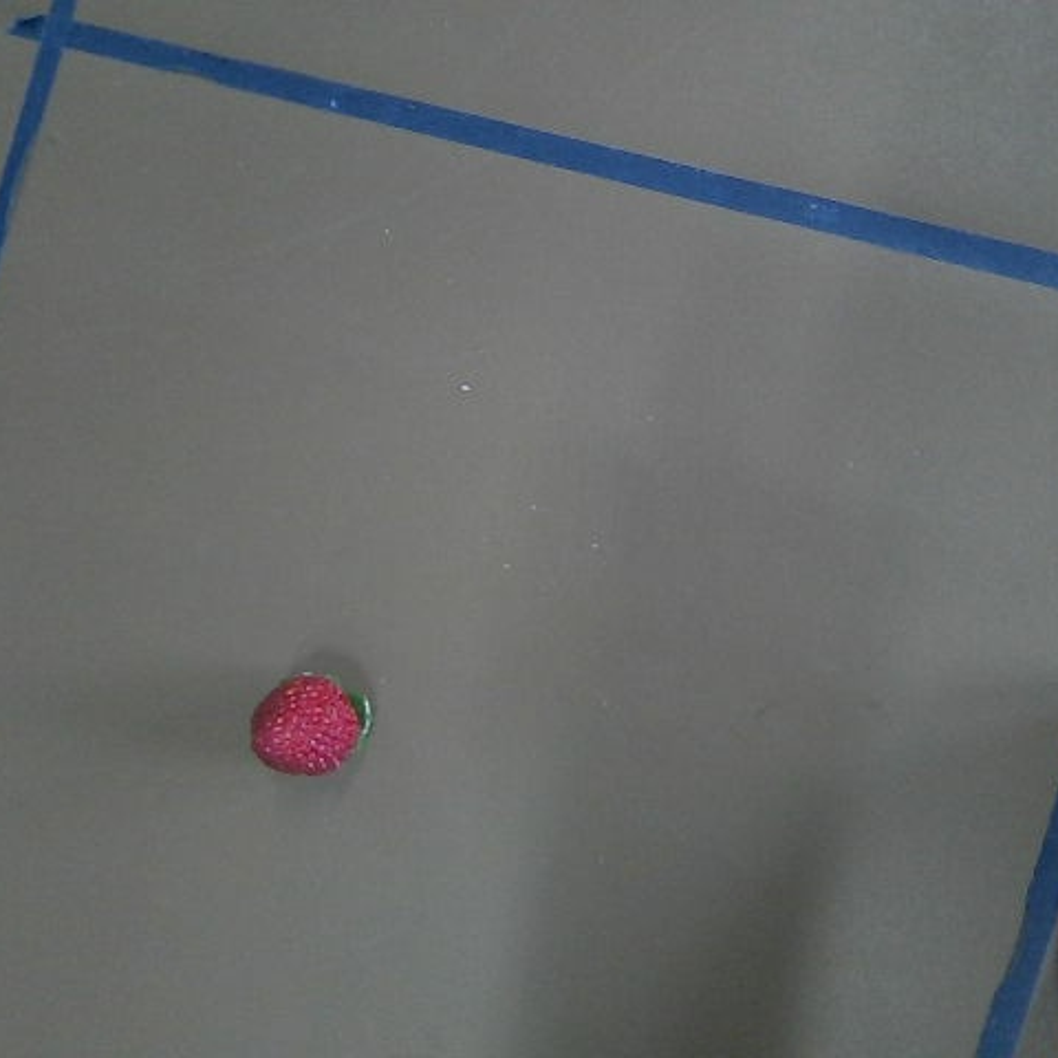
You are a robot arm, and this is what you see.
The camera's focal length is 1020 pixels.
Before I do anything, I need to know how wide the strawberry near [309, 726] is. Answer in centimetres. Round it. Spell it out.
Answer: three centimetres
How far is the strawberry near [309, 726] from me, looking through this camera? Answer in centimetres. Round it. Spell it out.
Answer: thirty-one centimetres
